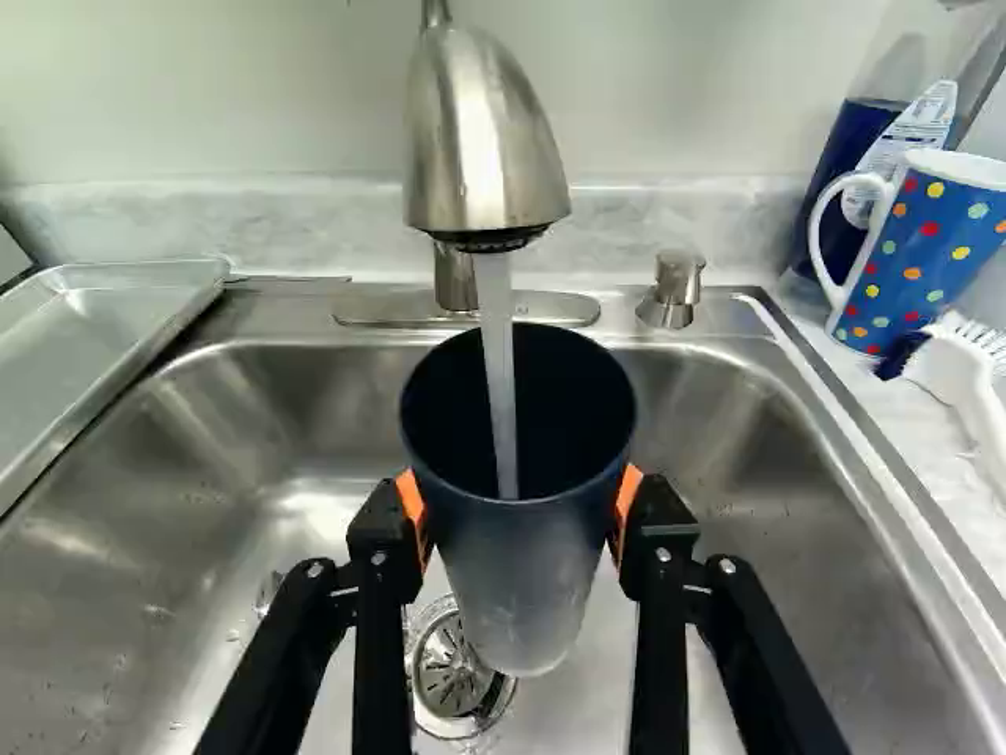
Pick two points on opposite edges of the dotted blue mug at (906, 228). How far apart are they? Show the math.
Actual size: about 13.0 cm
Opposite edges: (906, 153), (906, 331)
Size in the image = 331 - 153 = 178 px
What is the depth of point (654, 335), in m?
0.350
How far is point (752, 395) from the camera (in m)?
0.321
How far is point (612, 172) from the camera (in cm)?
38.4
